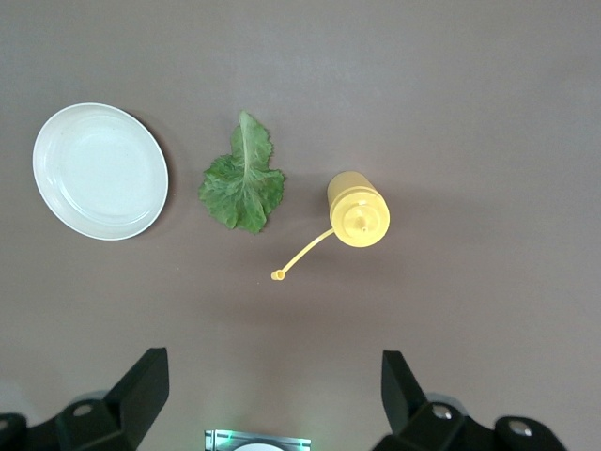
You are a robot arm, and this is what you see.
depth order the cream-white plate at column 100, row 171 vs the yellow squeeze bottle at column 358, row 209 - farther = The cream-white plate
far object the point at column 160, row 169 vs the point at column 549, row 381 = The point at column 549, row 381
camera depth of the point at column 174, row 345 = 62.1 centimeters
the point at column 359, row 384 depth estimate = 62.8 centimeters
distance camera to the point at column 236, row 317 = 60.3 centimeters
